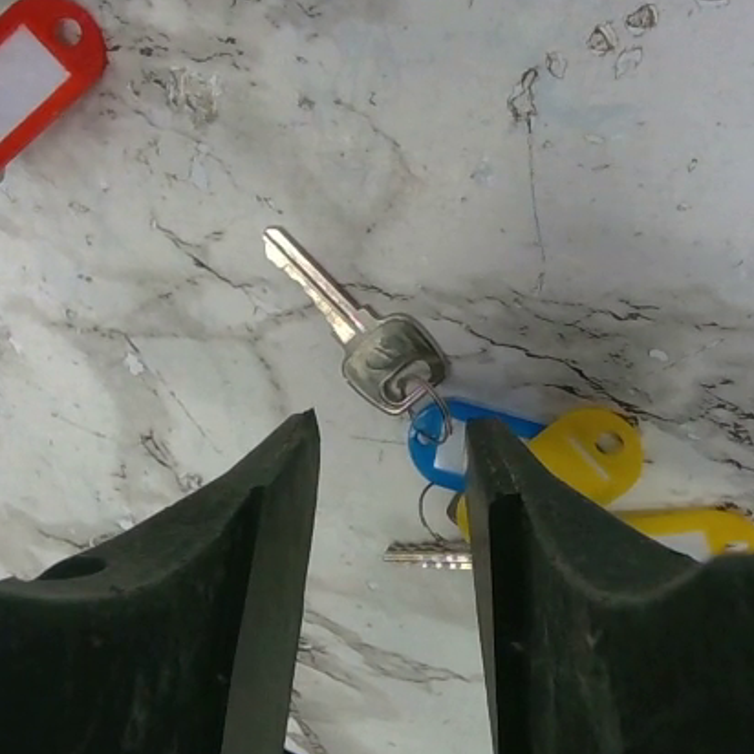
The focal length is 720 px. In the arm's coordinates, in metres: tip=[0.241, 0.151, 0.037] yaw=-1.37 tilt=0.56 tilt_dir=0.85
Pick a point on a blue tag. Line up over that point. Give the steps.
Blue tag: pixel (427, 425)
Where the gripper would land: (422, 384)
Gap right in the picture: about 0.001 m
Gap up in the picture: about -0.012 m
Picture right, in the arm's axes = (cos(yaw), sin(yaw)) = (cos(-1.37), sin(-1.37)) = (0.199, -0.980)
Picture up, in the arm's axes = (-sin(yaw), cos(yaw)) = (0.980, 0.199)
Move = gap right * picture right + gap up * picture up = 0.001 * (0.199, -0.980) + (-0.012) * (0.980, 0.199) = (-0.012, -0.003) m
Target = tip + move = (0.241, 0.151) + (-0.012, -0.003) = (0.229, 0.148) m
Distance to move = sqrt((-0.012)^2 + (-0.003)^2) = 0.012 m
Already lined up (within 0.02 m)? 0.012 < 0.02, so yes
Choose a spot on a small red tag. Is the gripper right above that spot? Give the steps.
Small red tag: pixel (41, 55)
Where the gripper would land: (422, 384)
Gap right in the picture: about -0.086 m
Gap up in the picture: about 0.070 m
Picture right, in the arm's axes = (cos(yaw), sin(yaw)) = (cos(-1.37), sin(-1.37)) = (0.199, -0.980)
Picture up, in the arm's axes = (-sin(yaw), cos(yaw)) = (0.980, 0.199)
Move = gap right * picture right + gap up * picture up = -0.086 * (0.199, -0.980) + 0.070 * (0.980, 0.199) = (0.051, 0.098) m
Target = tip + move = (0.241, 0.151) + (0.051, 0.098) = (0.292, 0.249) m
Distance to move = sqrt(0.051^2 + 0.098^2) = 0.110 m
Lined up (within 0.02 m)? 0.110 >= 0.02, so no
